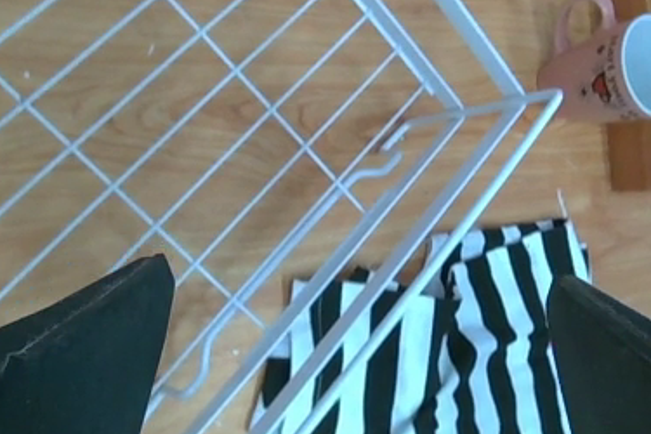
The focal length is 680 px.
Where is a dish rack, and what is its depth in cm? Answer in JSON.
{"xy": [386, 172], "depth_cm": 40.3}
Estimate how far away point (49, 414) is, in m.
0.09
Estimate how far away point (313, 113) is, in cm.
41.7
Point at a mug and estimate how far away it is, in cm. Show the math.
Position in the image: (629, 72)
Edge pixels: (598, 122), (638, 16)
Span in pixels = √((638 − 598)² + (122 − 16)²) = 113 px
Physical span ≈ 7.4 cm
Depth = focal length × physical span / span in pixels = 680 × 7.4 / 113 = 44.5 cm
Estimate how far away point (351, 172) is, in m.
0.43
